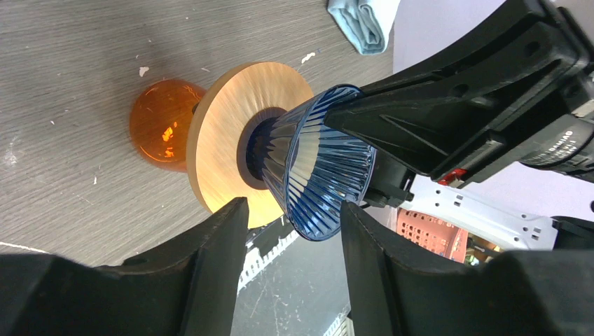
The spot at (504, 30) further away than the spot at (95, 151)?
no
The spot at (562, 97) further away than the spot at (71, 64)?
no
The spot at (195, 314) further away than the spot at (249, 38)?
no
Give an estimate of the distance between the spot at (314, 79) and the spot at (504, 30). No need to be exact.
around 323mm
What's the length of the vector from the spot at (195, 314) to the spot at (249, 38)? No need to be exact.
around 334mm
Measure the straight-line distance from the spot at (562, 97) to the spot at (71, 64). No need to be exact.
around 313mm
